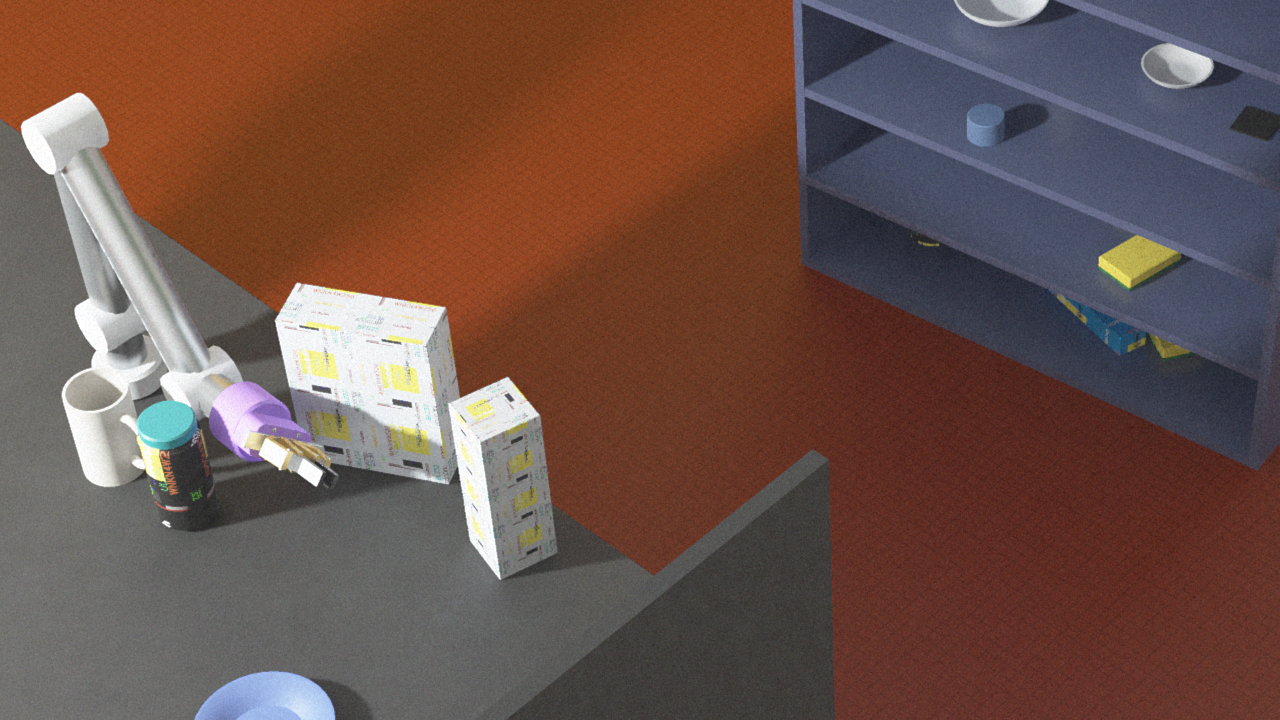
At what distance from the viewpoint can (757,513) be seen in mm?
2428

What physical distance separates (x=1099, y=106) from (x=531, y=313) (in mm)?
1039

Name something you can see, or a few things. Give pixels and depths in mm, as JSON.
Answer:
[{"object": "mug", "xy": [104, 425], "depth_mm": 2900}]

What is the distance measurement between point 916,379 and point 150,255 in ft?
5.434

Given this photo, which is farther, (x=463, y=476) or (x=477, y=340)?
(x=477, y=340)

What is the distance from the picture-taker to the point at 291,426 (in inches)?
112.06

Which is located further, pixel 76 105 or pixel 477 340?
pixel 477 340

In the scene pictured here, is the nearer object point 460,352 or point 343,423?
point 343,423

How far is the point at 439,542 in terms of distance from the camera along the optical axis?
2871 mm

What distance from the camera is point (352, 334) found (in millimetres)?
2812

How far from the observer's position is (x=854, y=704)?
3776 mm

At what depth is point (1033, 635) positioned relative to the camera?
3.844m

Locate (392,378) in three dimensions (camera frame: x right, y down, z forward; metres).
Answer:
(-0.258, 0.019, 2.840)

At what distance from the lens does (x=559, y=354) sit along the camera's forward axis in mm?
4325

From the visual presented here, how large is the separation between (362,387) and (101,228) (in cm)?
32.0

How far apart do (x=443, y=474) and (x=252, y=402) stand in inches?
8.83

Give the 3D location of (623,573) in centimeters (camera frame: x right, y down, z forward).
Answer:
(-1.7, 22.1, 282.3)

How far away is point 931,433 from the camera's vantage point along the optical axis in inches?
163.19
